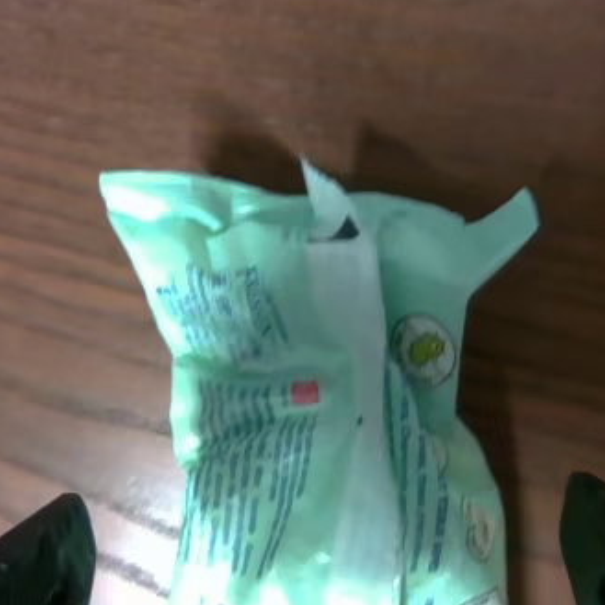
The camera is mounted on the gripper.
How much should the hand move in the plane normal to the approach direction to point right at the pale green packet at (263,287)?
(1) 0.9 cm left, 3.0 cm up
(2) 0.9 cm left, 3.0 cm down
1
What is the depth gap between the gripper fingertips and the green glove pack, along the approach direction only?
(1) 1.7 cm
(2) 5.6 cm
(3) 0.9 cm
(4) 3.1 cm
4
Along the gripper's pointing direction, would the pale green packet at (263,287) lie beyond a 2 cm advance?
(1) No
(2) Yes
2
